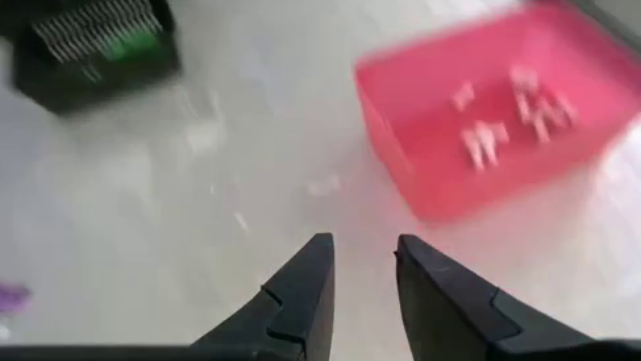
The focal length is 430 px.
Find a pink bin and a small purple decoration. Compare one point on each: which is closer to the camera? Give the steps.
Pink bin: at (437, 87), depth: about 37.1 cm
Small purple decoration: at (1, 298), depth: about 31.6 cm
Compare the depths: 31.6 < 37.1
Closer to the camera: small purple decoration
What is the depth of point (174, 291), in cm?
30.6
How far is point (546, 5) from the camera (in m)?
0.34
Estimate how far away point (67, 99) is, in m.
0.40
